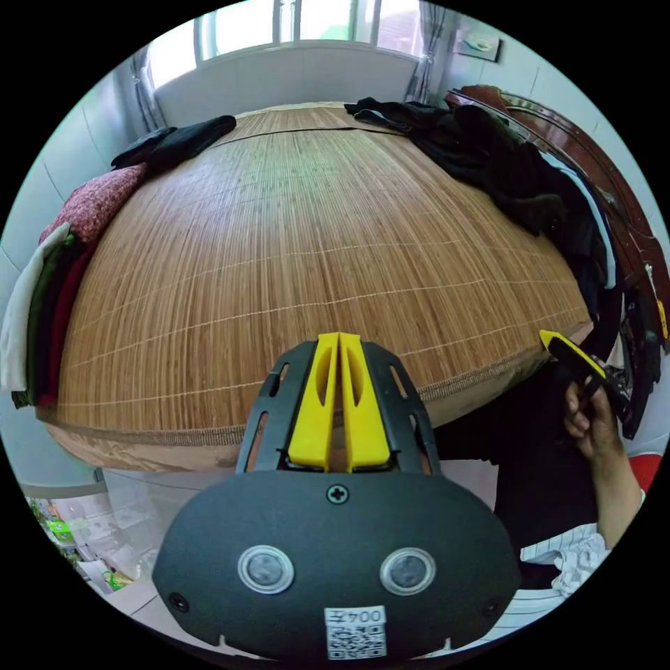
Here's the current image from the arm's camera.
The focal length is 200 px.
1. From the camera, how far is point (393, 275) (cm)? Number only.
23.3
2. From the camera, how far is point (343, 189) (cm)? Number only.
29.3
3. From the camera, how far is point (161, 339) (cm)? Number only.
18.5
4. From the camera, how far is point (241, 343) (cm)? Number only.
19.3
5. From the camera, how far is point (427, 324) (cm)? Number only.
21.4
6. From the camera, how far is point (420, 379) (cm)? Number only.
19.2
